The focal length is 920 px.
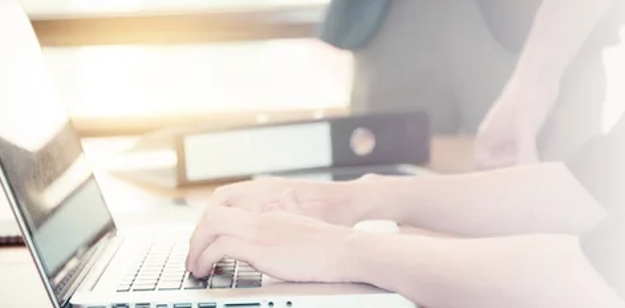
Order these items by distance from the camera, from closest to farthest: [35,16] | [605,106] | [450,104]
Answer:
[605,106] → [450,104] → [35,16]

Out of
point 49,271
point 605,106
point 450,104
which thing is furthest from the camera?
point 450,104

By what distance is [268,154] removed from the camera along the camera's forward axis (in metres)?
1.45

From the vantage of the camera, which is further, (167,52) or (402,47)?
(167,52)

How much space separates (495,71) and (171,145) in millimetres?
990

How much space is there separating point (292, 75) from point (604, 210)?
7.67ft

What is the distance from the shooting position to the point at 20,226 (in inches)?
27.4

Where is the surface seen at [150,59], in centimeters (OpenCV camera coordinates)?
(-54, -32, 304)

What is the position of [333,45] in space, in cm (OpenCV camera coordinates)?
(6, -29, 243)

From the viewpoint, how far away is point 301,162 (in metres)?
1.48

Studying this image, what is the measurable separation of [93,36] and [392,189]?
2.01 m

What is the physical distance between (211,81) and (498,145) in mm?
1825

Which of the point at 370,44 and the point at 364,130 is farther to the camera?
the point at 370,44

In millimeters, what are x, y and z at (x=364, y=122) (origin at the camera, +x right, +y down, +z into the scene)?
(85, -51, 1504)

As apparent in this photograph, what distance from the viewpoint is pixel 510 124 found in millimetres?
1406

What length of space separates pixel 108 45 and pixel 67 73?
0.60 feet

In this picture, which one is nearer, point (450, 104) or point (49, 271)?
point (49, 271)

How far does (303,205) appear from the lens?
1.03m

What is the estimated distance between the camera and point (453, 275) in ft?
2.35

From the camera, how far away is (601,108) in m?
1.98

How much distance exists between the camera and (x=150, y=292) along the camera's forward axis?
2.42 feet

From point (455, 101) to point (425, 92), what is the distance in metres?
0.08

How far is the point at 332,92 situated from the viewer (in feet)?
10.3
